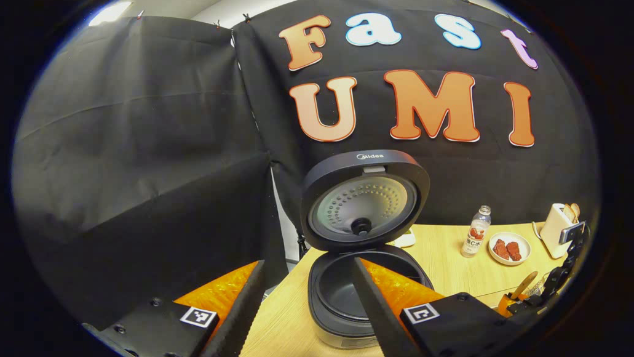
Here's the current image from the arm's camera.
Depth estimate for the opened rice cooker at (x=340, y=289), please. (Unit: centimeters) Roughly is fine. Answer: 39 centimeters, roughly.
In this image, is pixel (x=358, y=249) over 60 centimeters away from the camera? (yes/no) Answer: No.
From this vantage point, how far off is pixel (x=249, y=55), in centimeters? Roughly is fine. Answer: Close to 88 centimeters.
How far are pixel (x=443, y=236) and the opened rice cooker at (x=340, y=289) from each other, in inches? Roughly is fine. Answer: Roughly 18 inches.
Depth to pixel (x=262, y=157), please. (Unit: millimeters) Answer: The depth is 1004 millimeters.
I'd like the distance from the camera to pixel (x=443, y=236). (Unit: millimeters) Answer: It's 600 millimeters away.
